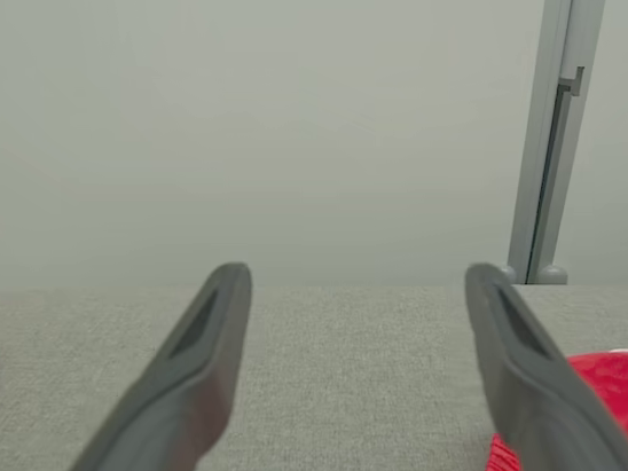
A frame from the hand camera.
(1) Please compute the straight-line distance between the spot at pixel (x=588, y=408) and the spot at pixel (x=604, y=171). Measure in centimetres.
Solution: 71.0 centimeters
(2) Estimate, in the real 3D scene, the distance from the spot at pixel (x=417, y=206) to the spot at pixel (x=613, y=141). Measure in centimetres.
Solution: 25.8 centimeters
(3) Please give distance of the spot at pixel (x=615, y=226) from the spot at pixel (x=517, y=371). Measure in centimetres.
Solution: 74.1 centimeters
